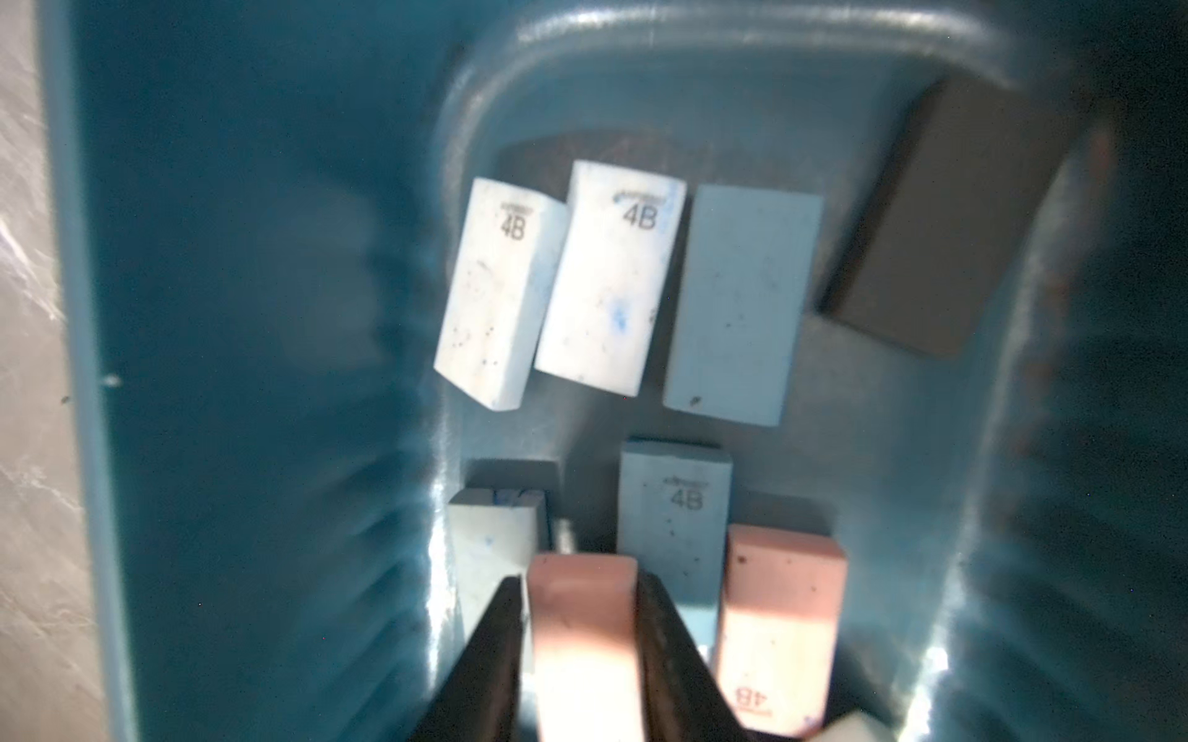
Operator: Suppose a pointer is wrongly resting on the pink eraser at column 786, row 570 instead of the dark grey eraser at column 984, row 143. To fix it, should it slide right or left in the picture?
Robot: right
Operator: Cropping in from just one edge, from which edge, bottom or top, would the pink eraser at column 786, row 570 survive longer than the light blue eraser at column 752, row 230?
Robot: top
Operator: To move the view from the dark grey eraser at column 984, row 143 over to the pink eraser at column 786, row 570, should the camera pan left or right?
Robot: left
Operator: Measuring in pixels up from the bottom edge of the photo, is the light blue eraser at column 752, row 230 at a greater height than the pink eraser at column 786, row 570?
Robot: yes
